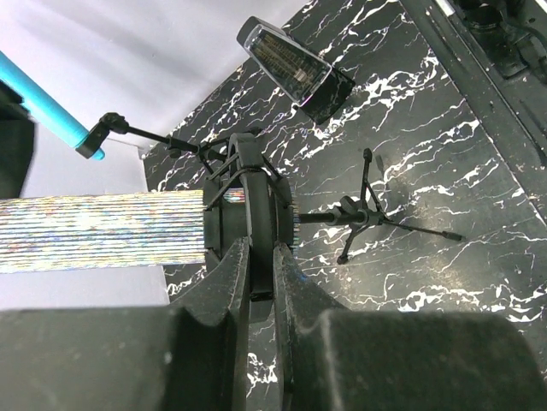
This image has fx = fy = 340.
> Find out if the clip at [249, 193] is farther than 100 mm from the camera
Yes.
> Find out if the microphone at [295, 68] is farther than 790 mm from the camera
No.
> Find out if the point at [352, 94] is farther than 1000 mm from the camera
No.
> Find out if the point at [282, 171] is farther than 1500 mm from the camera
No.
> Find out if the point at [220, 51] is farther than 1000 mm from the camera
No.
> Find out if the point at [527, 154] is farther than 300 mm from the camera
Yes.
